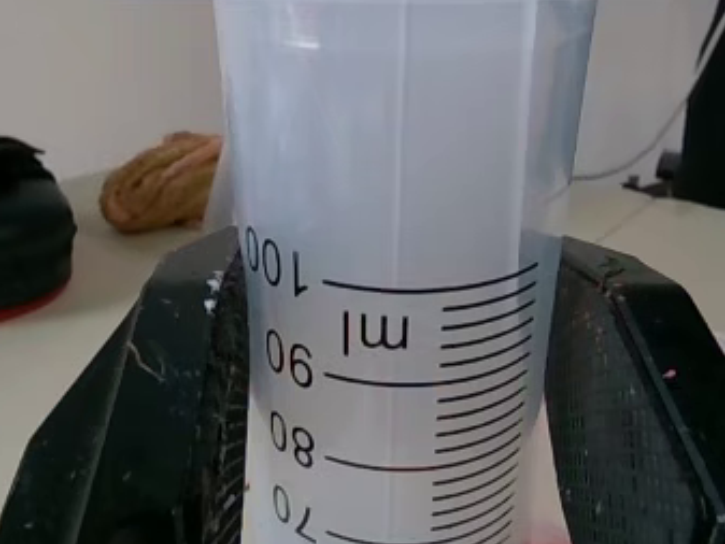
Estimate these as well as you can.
Work out whether the spot at 603,315 or the spot at 29,259 is the more distant one. Tell me briefly.
The spot at 29,259 lies farther out.
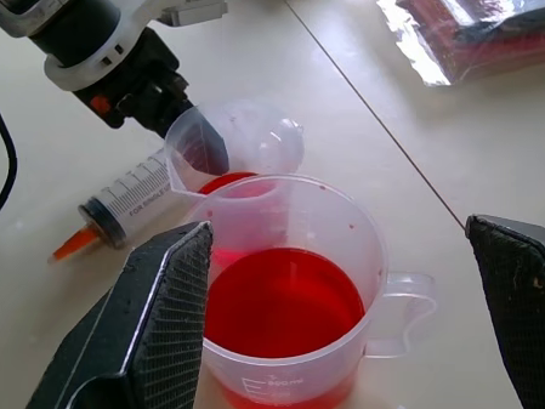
Work out whether the spot at 68,347 or the spot at 288,321 is the more distant one. Tell me briefly.
The spot at 288,321 lies farther out.
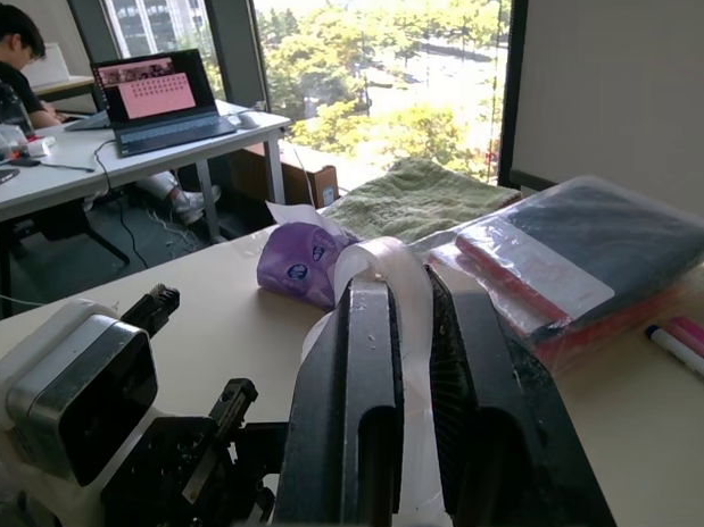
Work out whether the spot at 442,420 or the spot at 527,34 is the more distant one. Tell me briefly.
The spot at 527,34 lies farther out.
